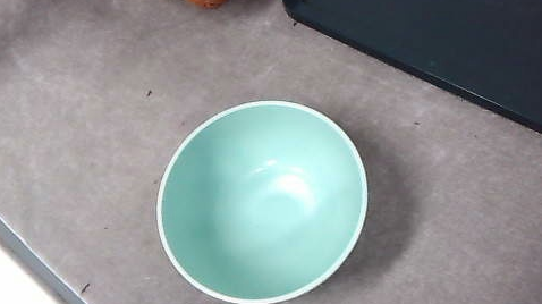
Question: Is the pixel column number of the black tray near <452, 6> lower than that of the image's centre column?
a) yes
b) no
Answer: b

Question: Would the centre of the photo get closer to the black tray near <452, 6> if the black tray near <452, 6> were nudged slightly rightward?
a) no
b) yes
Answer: a

